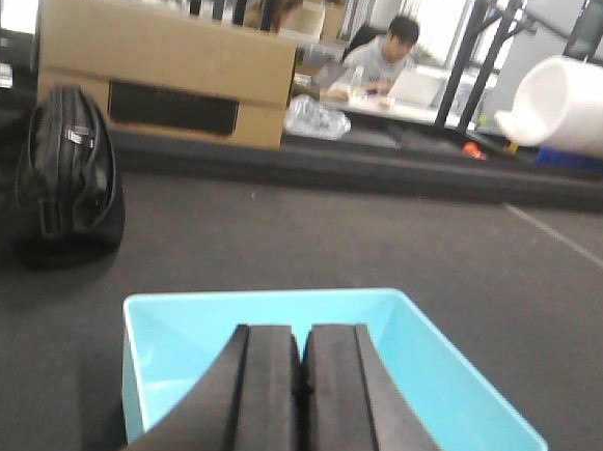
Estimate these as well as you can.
sensor-to-surface at column 560, row 343 distance (inches):
32.2
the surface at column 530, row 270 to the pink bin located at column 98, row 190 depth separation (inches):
Not in view.
the black bag range from camera (inches):
24.6
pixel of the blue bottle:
Not in the image.
farther one between the surface at column 134, row 396 and the bin located at column 179, row 347:
bin located at column 179, row 347
